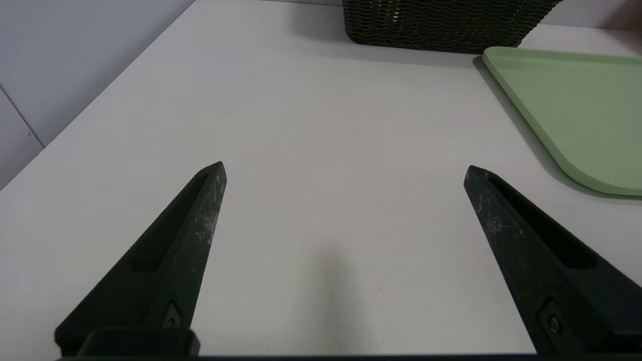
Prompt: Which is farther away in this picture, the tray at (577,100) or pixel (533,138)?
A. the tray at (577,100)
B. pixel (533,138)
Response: A

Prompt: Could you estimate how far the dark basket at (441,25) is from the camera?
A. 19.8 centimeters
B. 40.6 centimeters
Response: B

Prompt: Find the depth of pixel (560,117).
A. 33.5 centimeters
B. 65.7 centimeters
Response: A

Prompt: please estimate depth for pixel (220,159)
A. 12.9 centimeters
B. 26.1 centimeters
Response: B

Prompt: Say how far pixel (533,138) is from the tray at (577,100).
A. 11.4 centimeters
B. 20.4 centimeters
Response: A

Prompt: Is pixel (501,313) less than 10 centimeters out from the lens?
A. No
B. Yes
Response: A

